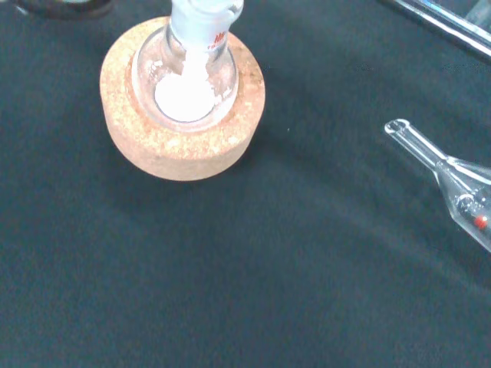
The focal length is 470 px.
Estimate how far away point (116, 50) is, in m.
0.225
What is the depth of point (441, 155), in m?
0.265
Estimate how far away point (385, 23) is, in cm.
30.5
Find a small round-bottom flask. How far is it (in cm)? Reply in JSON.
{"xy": [185, 73], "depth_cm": 20.5}
